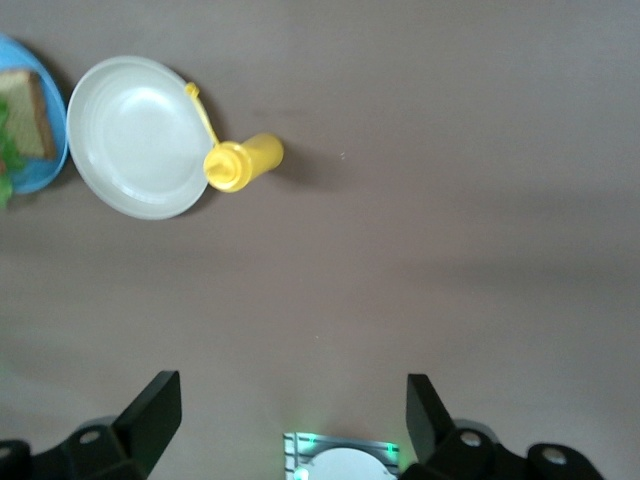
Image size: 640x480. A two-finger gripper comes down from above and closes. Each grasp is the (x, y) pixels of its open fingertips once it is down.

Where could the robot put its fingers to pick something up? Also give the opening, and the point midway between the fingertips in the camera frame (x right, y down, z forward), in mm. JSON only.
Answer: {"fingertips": [[221, 130], [253, 192]], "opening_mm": 68, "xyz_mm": [-85, -80, 390]}

